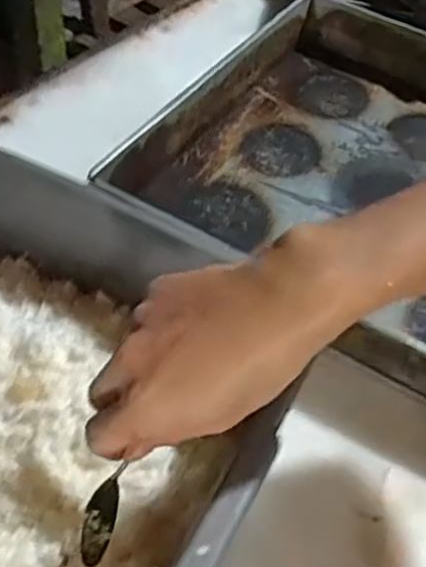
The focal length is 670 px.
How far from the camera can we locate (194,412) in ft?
0.978

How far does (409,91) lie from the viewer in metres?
0.754

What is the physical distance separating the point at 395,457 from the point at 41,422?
0.252 meters

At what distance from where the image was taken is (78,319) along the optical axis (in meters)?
0.500

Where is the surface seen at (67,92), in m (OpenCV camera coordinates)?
(-0.150, -0.201, 0.714)

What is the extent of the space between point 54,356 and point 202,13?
0.551 m

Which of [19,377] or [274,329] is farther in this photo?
[19,377]

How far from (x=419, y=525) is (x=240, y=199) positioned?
1.080ft

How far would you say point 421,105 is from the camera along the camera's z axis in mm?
740

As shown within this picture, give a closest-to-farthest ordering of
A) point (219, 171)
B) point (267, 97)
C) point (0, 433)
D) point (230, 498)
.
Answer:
point (230, 498) < point (0, 433) < point (219, 171) < point (267, 97)

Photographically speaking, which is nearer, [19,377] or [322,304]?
[322,304]

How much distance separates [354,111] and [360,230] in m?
0.469

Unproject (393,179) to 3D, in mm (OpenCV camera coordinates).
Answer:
(186, -107, 670)

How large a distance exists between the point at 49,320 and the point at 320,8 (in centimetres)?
51.3

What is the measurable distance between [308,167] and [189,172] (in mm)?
123

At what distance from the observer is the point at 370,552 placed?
0.454 meters

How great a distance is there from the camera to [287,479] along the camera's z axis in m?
0.483

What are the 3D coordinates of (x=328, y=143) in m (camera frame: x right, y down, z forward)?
(0.125, -0.152, 0.710)

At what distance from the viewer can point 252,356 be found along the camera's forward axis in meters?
0.295

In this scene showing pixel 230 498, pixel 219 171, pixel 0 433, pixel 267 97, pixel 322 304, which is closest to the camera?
pixel 322 304

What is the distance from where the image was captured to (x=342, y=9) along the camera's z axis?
0.765 m

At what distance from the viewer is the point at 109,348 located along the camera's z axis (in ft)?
1.598

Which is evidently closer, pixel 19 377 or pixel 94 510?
pixel 94 510
